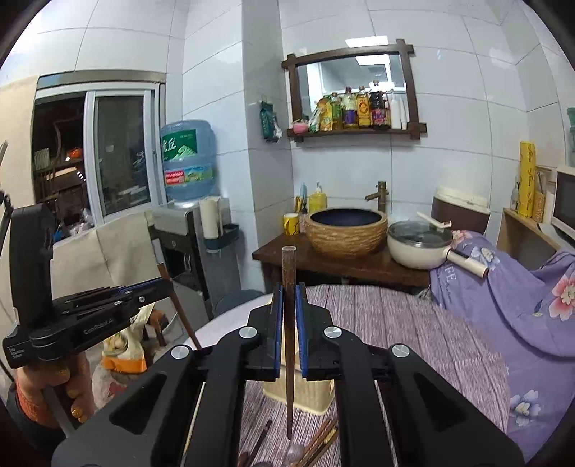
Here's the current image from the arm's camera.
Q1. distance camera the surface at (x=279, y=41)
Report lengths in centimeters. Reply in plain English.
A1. The estimated depth of the surface at (x=279, y=41) from the camera is 101.9 centimeters.

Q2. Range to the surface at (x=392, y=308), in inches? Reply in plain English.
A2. The z-distance from the camera to the surface at (x=392, y=308) is 22.1 inches.

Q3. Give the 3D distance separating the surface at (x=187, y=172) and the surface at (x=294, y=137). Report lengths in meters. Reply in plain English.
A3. The straight-line distance between the surface at (x=187, y=172) and the surface at (x=294, y=137) is 0.648 meters.

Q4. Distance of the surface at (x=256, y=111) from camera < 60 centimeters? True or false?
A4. false

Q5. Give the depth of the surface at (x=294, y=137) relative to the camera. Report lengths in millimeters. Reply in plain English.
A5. Along the camera's viewing axis, the surface at (x=294, y=137) is 1210 millimeters out.

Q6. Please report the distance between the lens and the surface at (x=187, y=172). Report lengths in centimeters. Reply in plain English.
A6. The distance between the lens and the surface at (x=187, y=172) is 90.9 centimeters.

